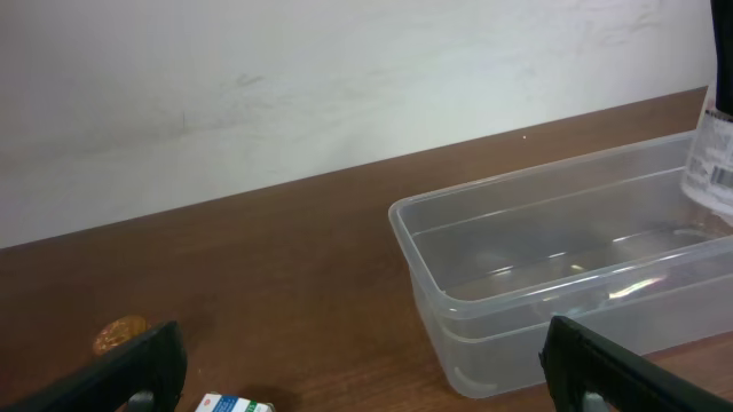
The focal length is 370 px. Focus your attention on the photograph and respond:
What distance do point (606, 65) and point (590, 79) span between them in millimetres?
37

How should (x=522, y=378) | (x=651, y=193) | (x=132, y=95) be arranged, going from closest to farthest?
(x=522, y=378) → (x=651, y=193) → (x=132, y=95)

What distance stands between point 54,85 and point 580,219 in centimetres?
67.4

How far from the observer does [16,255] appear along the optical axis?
0.55m

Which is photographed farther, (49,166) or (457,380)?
(49,166)

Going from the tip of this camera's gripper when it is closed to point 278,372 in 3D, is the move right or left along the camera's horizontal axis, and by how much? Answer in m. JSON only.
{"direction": "left", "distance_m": 0.071}

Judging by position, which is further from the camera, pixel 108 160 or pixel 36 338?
pixel 108 160

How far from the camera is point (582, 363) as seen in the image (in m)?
0.08

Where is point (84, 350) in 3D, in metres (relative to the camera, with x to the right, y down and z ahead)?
(-0.276, 0.140, 0.357)

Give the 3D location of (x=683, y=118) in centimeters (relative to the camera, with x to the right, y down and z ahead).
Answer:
(53.2, -15.0, 62.2)

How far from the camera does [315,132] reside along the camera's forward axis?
62.1 centimetres

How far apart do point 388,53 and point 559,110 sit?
35.3 cm

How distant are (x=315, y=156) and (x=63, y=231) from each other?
16.97 inches

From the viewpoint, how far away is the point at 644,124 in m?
0.63

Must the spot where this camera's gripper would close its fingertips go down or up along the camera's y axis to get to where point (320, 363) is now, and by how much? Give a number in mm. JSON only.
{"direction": "down", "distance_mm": 93}

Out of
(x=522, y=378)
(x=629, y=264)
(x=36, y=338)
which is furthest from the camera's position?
(x=36, y=338)

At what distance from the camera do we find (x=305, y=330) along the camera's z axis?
335mm

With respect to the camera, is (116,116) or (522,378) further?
(116,116)

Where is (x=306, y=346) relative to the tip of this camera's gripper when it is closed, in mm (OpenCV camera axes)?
(-52, 85, 222)

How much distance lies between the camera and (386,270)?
1.284 feet

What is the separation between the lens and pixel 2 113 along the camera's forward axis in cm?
51.3

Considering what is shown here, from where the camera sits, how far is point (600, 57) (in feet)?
2.20

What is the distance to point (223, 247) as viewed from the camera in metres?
0.48

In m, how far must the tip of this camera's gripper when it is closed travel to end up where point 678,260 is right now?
0.19

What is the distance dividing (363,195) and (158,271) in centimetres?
28.7

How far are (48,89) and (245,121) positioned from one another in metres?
0.26

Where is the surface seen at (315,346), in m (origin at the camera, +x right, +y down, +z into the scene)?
(-0.045, 0.118, 0.316)
